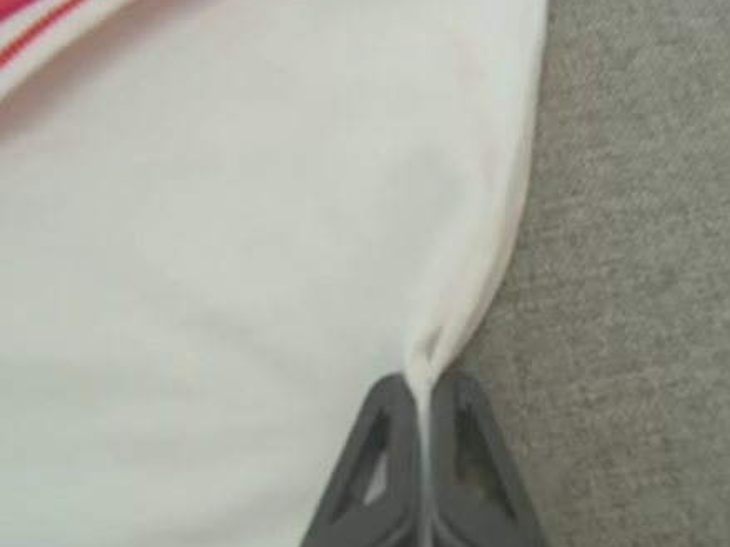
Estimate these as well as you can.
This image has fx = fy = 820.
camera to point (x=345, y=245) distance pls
Approx. 11.5 centimetres
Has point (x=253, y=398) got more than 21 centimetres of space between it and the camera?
No
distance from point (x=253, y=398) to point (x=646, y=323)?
Approx. 5.2 centimetres
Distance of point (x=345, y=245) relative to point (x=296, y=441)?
Approx. 2.8 centimetres
